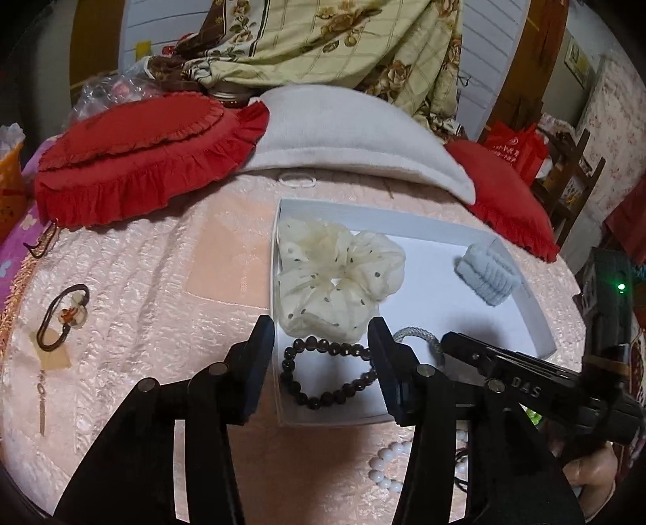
Prompt: Which is further into the scene, the white pillow at (347, 129) or the cream dotted scrunchie at (339, 279)?
Response: white pillow

Prompt: Which of the surface at (426, 62) and the surface at (139, 370) is at the front, depth-wise?
Response: surface at (139, 370)

Prompt: Which of the surface at (265, 232) or the surface at (339, 52) is the shorter distance from the camera?
Response: surface at (265, 232)

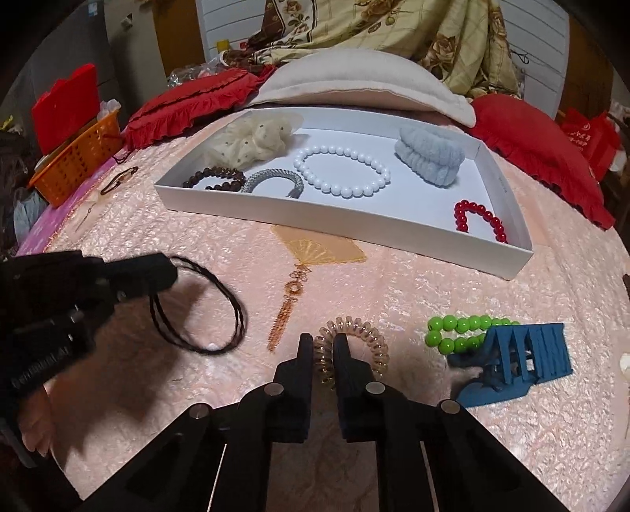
Prompt: Which is further into the scene, the surface at (364, 262) or the surface at (239, 424)?
Response: surface at (364, 262)

Prompt: Which of the surface at (288, 476) and the surface at (190, 295) is at the front, depth-wise?
Response: surface at (288, 476)

Prompt: Which of the white tray at (354, 225) or the surface at (211, 337) is the shorter distance from the camera?
Response: surface at (211, 337)

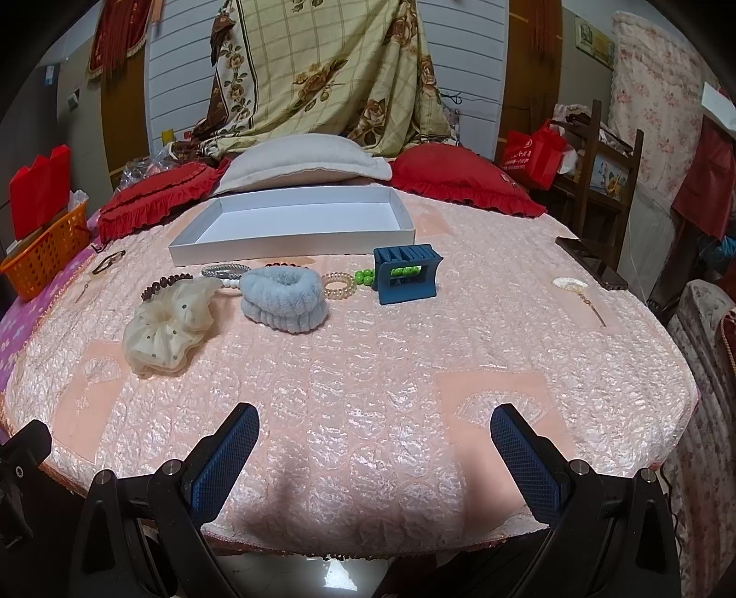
Prompt: Which is further into the scene, the shell hairpin at (571, 288) or the dark phone at (591, 262)?
Response: dark phone

Prompt: Which of the empty white shallow box at (295, 226) and the cream dotted scrunchie at (170, 327) is at the front, depth-wise?
Response: cream dotted scrunchie

Prompt: Which of the surface at (564, 441) or the surface at (520, 466) is the shorter distance from the camera?
Response: surface at (520, 466)

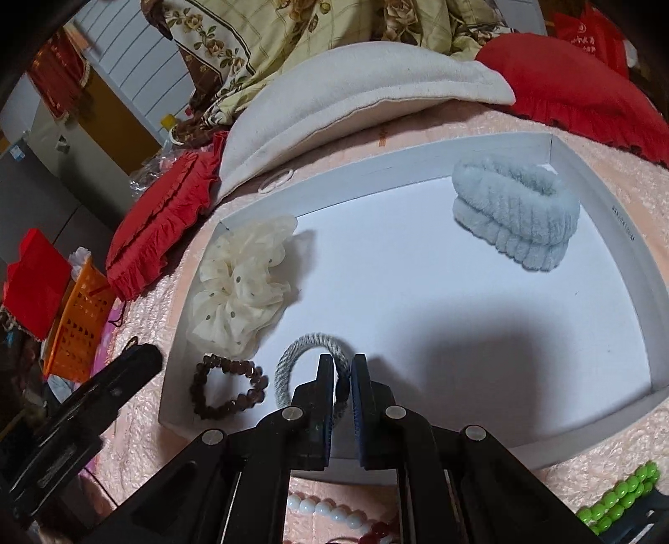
Prompt: Which is further into the scene, the surface at (349, 211) or the cream dotted scrunchie at (241, 285)?
Response: surface at (349, 211)

Prompt: Which of the surface at (279, 474) and the surface at (526, 206) is at the front, depth-wise?
Response: surface at (279, 474)

Prompt: Which of the surface at (323, 493) or the surface at (486, 129) is the shorter distance from the camera?
Response: surface at (323, 493)

